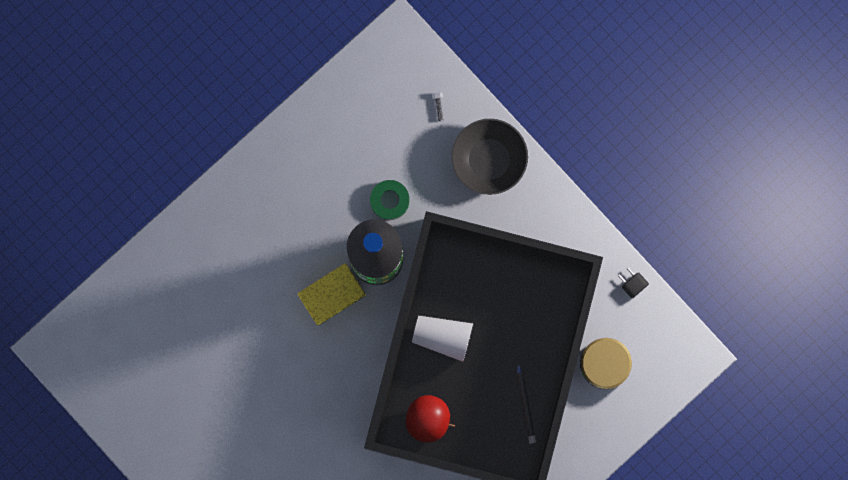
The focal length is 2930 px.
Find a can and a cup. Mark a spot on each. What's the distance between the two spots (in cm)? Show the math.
Can: pixel (605, 363), depth ≈ 485.8 cm
Cup: pixel (443, 336), depth ≈ 483.5 cm
Gap in the image plane ≈ 27.2 cm
Depth gap = 485.8 - 483.5 = 2.3 cm
Total distance = √(gap in the image plane² + depth gap²) = √(27.2² + 2.3²) = 27.3 cm
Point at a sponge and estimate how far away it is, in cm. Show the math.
Position in the image: (331, 294)
Edges: (307, 310), (355, 279)
Span in pixels = √((355 - 307)² + (310 - 279)²) = 57 px
Actual span ≈ 9.5 cm
Distance = focal length · actual span / span in pixels = 2930 · 9.5 / 57 = 488.3 cm
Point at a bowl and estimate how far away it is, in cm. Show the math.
Position in the image: (489, 156)
Edges: (451, 156), (527, 156)
Span in pixels = 527 - 451 = 76 px
Actual span ≈ 12.7 cm
Distance = focal length · actual span / span in pixels = 2930 · 12.7 / 76 = 489.6 cm
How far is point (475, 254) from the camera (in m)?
4.908
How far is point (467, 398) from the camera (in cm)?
488.6
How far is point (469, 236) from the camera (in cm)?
489.8
